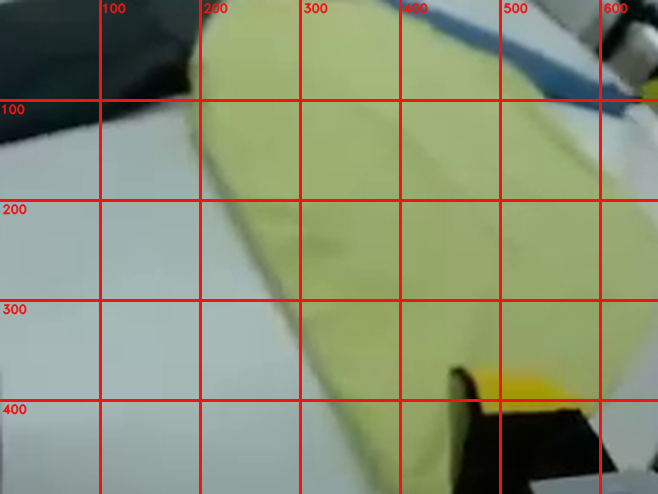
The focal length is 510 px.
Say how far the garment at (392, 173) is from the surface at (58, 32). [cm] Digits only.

20.7

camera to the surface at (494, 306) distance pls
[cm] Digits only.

24.1

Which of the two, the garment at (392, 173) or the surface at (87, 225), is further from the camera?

garment at (392, 173)

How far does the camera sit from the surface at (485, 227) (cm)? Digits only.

27.7

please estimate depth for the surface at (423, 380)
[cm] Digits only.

19.7

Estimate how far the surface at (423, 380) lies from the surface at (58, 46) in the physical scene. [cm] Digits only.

24.8

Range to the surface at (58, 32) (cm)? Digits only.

24.0

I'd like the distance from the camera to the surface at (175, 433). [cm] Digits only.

14.6

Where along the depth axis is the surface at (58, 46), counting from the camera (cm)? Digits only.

23.2

